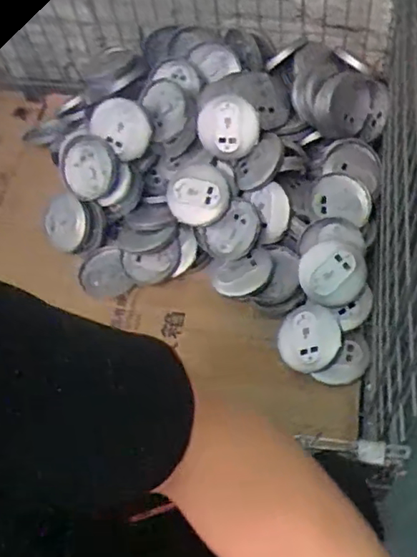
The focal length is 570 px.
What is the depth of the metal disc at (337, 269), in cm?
115.6
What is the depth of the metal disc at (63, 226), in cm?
124.6
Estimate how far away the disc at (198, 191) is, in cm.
121.3
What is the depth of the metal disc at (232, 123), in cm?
120.6
